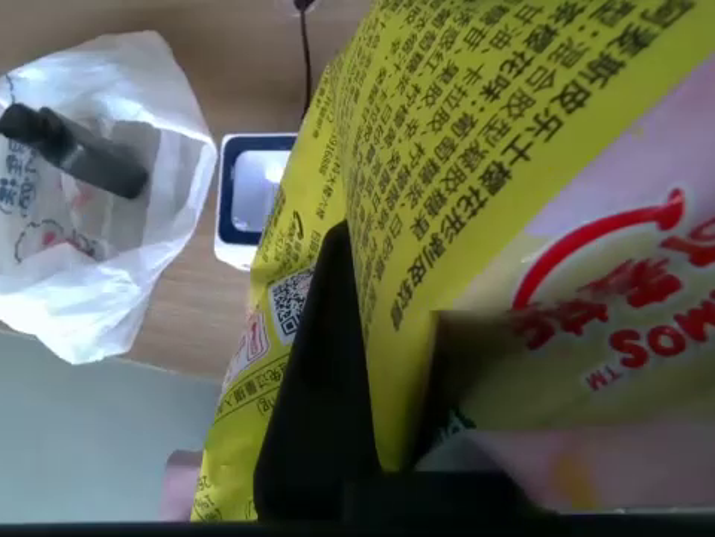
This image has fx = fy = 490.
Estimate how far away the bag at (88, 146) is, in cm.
47.8
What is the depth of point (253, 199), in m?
0.399
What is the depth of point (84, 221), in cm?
50.8
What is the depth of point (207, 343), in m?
0.452
